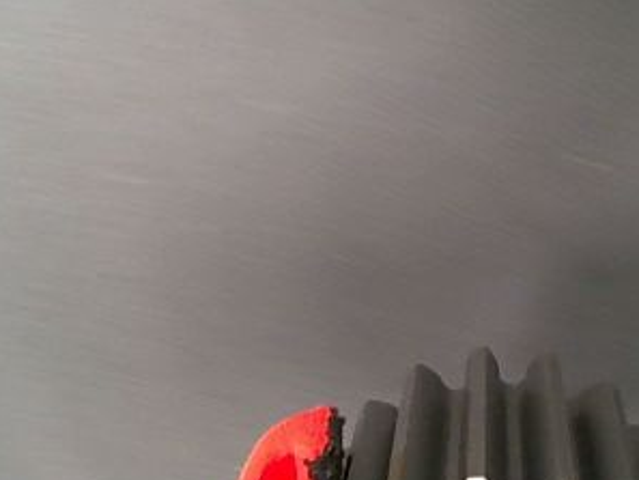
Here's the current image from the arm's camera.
Prompt: How far into the scene is the surface at (87, 235), counting from the camera? I need it in cm.
Response: ~12.4 cm

Prompt: Which sits in front relative to the camera, the surface at (407, 427) or the surface at (267, 321)?
Response: the surface at (407, 427)

Prompt: What distance separates the surface at (534, 26) from the camera? I need it in cm.
Response: ~10.1 cm

Prompt: What's the depth of the surface at (332, 190) in this frame? I need it in cm.
Response: ~11.5 cm

Prompt: From the camera, how far is the surface at (633, 255)? I need it in cm.
Response: ~11.3 cm

